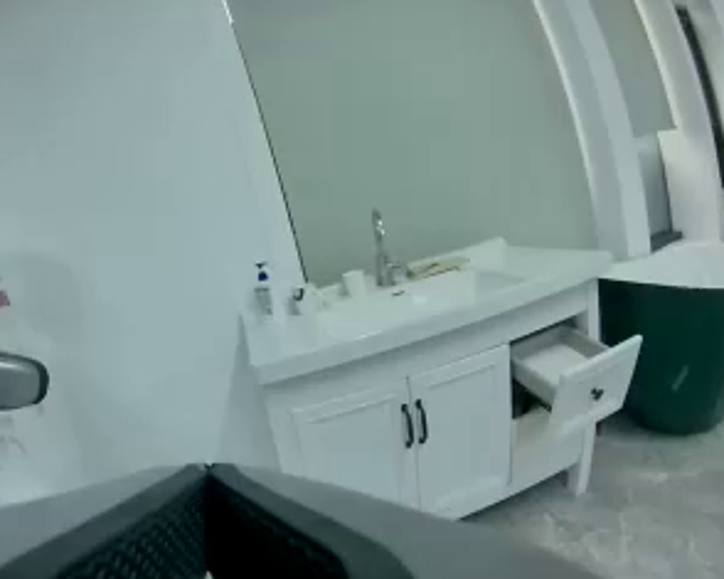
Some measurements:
Point (x=225, y=284) is at a depth of 1.2m.
The picture puts point (x=3, y=420) at a depth of 0.7m.
Measured from the camera, point (x=550, y=230) is 1.8m away.
From where the picture was taken, point (x=508, y=65) is about 1.7m away.
Point (x=296, y=237) is more remote from the camera than point (x=237, y=109) by 0.3m.
In this image, the depth of point (x=331, y=67) is roughly 1.4m.
The distance from point (x=296, y=237) to point (x=508, y=65) is 1.3m.
The distance of point (x=331, y=67) from point (x=237, y=109) is about 0.5m.
